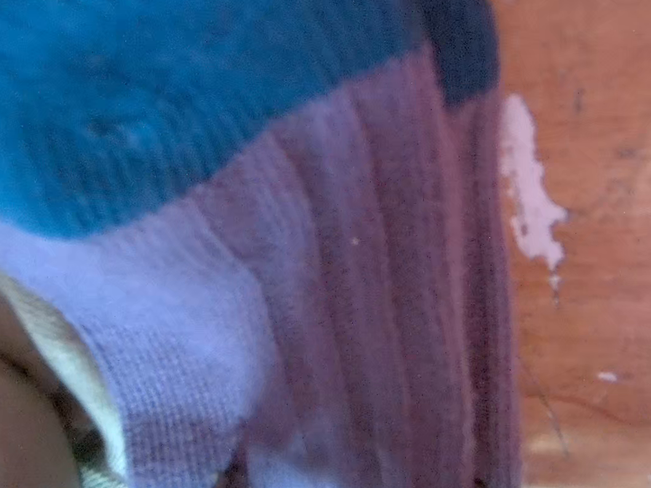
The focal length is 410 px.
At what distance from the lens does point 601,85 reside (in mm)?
60

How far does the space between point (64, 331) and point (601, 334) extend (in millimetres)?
105

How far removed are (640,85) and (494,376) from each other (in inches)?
2.01

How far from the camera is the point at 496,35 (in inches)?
2.36

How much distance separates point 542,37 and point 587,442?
7.5cm

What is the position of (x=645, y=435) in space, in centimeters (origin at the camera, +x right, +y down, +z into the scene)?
(6.5, 3.6, 7.9)

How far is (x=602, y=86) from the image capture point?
6.0 centimetres

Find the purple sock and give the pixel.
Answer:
(219,302)

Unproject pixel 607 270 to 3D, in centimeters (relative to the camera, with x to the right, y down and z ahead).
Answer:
(5.0, 0.4, 6.9)

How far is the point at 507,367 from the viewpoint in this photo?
7.6cm

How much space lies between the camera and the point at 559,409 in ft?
0.267

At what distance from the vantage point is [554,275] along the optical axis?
2.82 inches

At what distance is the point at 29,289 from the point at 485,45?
0.093 metres

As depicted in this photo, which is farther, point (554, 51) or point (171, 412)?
point (171, 412)

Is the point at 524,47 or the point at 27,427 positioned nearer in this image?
the point at 524,47

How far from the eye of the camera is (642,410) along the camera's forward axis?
7.7 centimetres

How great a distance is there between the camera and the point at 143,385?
0.285ft

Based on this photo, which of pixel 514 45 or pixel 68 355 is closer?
pixel 514 45
